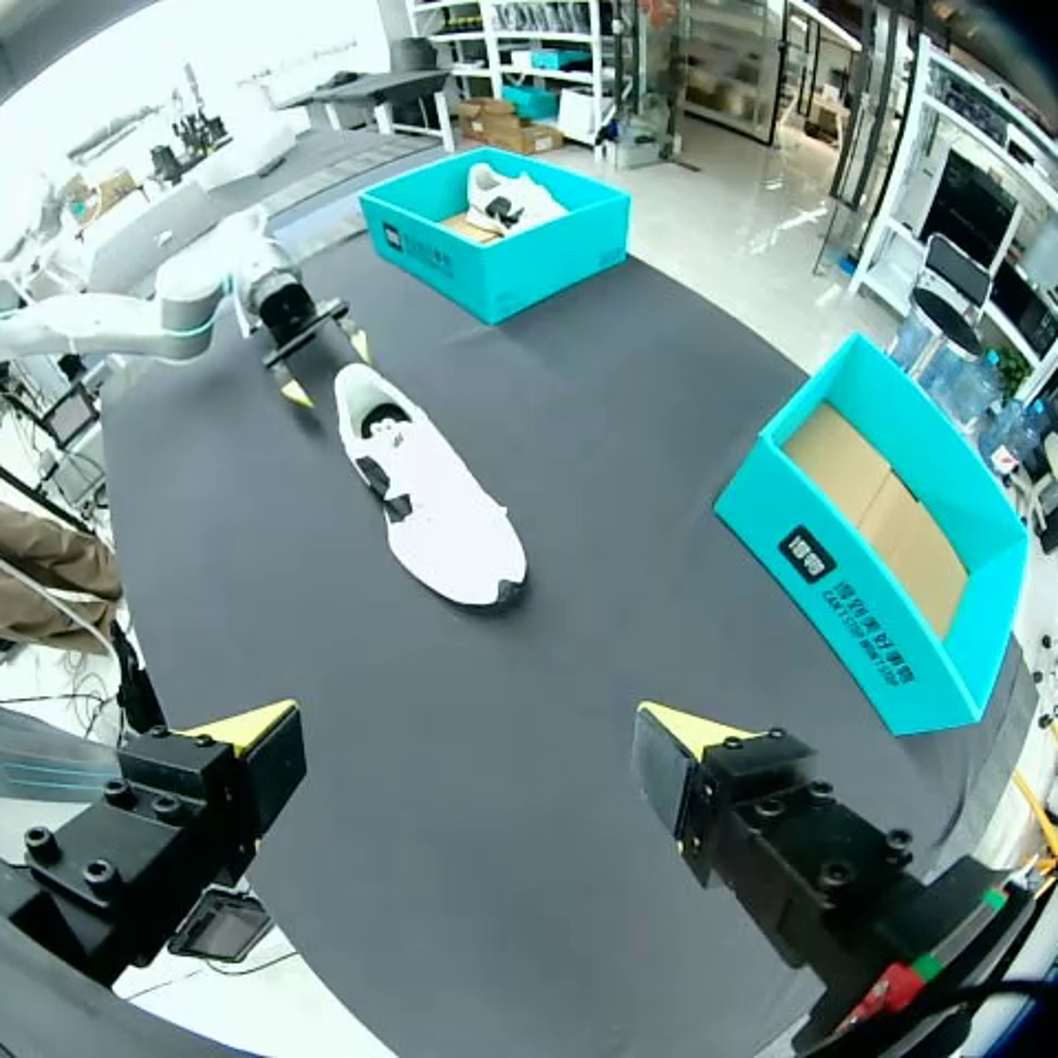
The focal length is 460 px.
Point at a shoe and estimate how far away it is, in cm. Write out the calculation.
Pixel: (452, 538)
Edges: (386, 518), (459, 457)
Size in the image = sqrt((459 - 386)^2 + (518 - 457)^2) = 95 px
Physical size: about 9.5 cm
Depth = focal length * physical size / size in the image = 460 * 9.5 / 95 = 46.0 cm
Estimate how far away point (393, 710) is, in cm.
42.8
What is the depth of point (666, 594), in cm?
43.8
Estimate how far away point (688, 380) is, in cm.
54.3
